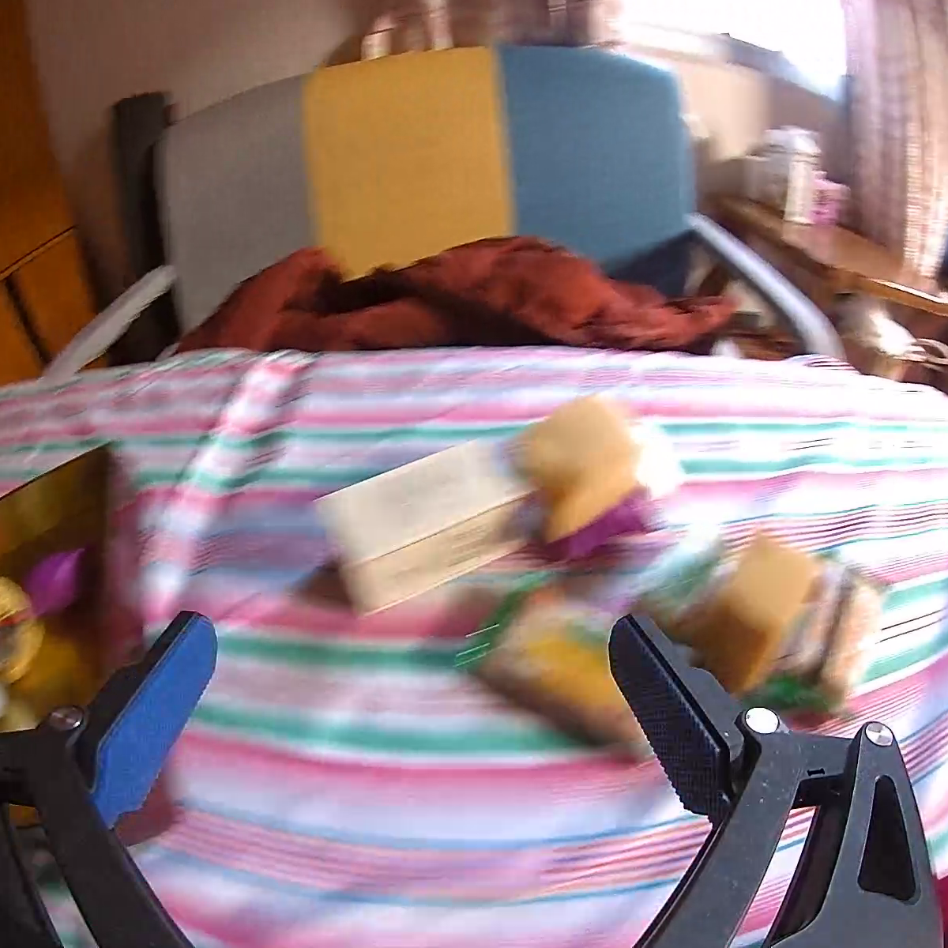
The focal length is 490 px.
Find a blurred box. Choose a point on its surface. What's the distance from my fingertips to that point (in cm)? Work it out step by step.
Where the fingertips would meet: at (415, 608), depth: about 12.9 cm
Blurred box: at (431, 528), depth: about 23.7 cm
Forward = object depth - fingertip depth = 23.7 - 12.9 = 10.8 cm
Right of the fingertips: about 0.9 cm
Down from the fingertips: about -1.0 cm
Total distance = sqrt(forward^2 + right^2 + down^2) = sqrt(10.8^2 + 0.9^2 + (-1.0)^2) = 10.9 cm
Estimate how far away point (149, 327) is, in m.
1.06
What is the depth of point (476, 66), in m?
0.67
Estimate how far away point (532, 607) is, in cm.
23.6
